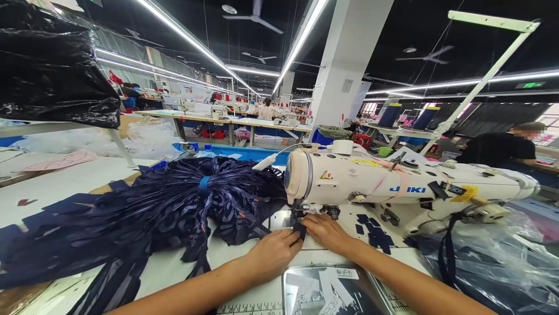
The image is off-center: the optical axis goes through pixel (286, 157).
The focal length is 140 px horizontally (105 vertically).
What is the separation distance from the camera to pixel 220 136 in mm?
3423

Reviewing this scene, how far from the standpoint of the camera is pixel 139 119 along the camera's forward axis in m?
0.782

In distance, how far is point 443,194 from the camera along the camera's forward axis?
0.252 metres

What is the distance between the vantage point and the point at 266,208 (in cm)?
37.9

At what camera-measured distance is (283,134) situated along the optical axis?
2.317m

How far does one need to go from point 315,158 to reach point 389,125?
0.486 m

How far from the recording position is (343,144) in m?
0.295

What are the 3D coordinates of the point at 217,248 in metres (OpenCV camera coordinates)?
(-0.138, 0.240, 0.276)

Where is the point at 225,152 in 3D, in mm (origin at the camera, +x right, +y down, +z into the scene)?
(-378, -43, 858)

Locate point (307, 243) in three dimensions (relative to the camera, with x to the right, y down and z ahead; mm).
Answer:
(48, 253, 308)

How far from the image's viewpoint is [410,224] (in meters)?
0.318

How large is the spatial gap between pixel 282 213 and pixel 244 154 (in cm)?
58.9

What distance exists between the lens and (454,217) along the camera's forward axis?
0.296m

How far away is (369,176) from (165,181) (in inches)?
16.84

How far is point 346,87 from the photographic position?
2.392 m

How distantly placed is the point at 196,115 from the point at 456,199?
7.981ft

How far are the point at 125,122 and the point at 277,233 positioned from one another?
1.056 metres
